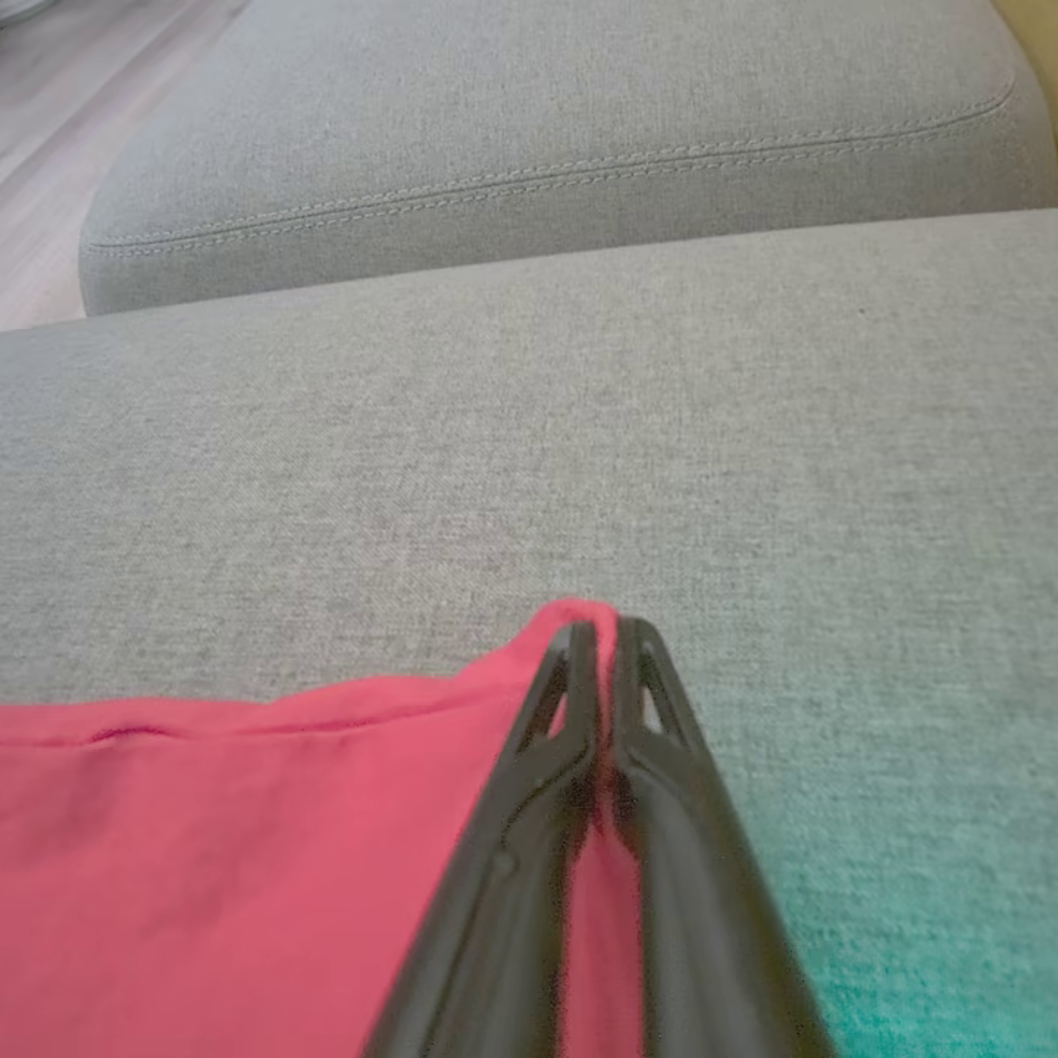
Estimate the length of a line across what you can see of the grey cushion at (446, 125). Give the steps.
True size ≈ 49.7 cm
Opposite edges: (117, 163), (1024, 60)
Size in the image = √((1024 - 117)² + (163 - 60)²) = 913 px
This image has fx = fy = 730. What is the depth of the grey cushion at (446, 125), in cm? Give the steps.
Distance from the camera = focal length × true size / size in the image = 730 × 49.7 / 913 = 39.7 cm
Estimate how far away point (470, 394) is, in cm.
18.5
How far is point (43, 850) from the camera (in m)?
0.121
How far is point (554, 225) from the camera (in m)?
0.350
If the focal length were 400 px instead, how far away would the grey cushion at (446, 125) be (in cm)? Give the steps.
Distance from the camera = focal length × true size / size in the image = 400 × 49.7 / 913 = 21.8 cm
